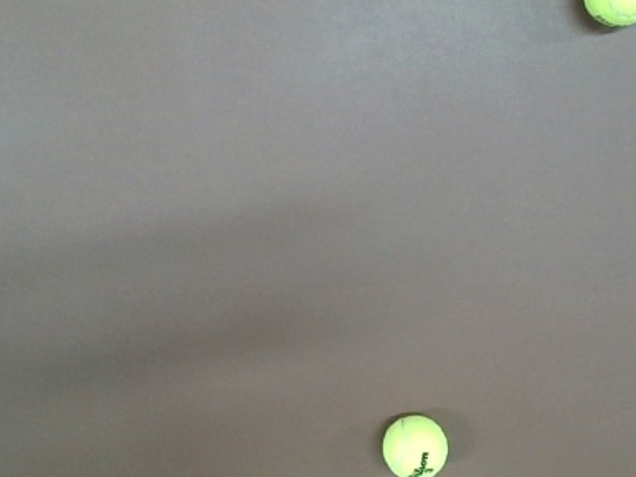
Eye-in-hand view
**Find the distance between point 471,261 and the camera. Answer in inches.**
25.5 in

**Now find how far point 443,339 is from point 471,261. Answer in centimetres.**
8.9 cm

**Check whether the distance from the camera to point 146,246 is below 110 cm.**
Yes

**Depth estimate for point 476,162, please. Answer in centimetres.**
62.6 cm

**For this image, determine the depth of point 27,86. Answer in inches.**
24.6 in

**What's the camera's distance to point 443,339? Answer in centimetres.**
66.7 cm

